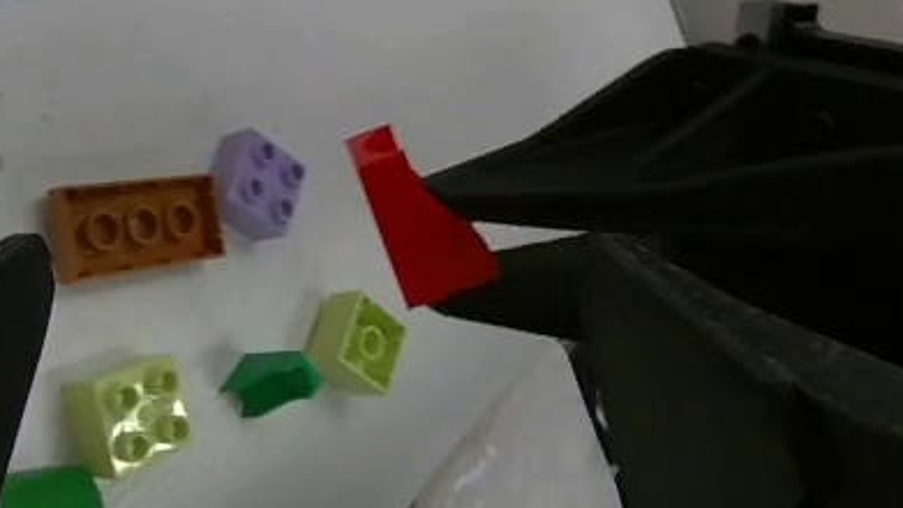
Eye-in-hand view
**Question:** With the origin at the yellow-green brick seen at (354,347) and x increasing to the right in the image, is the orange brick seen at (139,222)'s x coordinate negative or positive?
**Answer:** Negative

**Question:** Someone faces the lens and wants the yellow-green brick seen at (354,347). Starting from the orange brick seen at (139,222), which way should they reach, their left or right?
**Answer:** Left

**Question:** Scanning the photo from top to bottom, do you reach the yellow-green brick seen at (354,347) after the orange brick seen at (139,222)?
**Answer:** Yes

